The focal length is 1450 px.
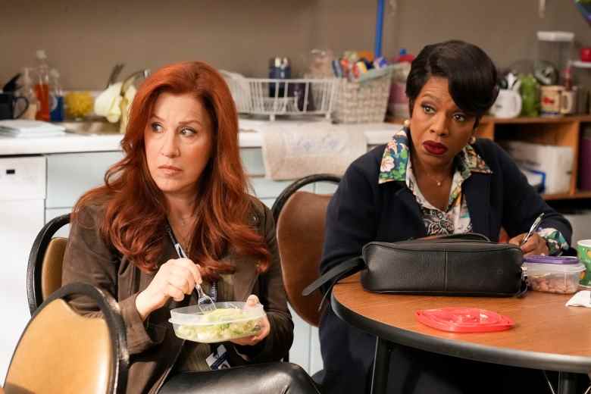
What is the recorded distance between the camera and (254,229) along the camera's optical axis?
2.88 metres

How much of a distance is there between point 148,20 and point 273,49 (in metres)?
0.61

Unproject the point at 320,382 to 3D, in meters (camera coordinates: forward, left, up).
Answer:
(3.30, -0.06, -0.42)

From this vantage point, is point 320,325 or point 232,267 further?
point 320,325

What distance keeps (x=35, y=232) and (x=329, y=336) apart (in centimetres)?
148

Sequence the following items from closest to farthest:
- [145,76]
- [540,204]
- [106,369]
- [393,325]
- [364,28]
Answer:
1. [106,369]
2. [393,325]
3. [540,204]
4. [145,76]
5. [364,28]

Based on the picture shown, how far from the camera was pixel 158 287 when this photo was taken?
2.43 metres

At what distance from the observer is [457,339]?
7.67ft

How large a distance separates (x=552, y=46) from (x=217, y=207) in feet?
14.2

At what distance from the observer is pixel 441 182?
3.43m

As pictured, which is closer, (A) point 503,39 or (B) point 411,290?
(B) point 411,290

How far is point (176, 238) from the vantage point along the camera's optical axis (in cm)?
280

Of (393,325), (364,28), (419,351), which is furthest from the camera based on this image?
(364,28)

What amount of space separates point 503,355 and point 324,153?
111 inches

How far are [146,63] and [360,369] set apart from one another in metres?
2.76

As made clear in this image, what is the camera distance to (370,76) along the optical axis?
5393 millimetres

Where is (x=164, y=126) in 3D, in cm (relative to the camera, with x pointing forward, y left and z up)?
(274, 25, 13)

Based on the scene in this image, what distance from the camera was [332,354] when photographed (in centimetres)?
322

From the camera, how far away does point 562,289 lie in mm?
2868

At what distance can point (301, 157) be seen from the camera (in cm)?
495

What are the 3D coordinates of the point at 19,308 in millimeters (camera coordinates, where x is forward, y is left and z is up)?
(4470, 850, -342)

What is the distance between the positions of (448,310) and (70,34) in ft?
10.4

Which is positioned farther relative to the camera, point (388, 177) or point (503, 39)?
point (503, 39)
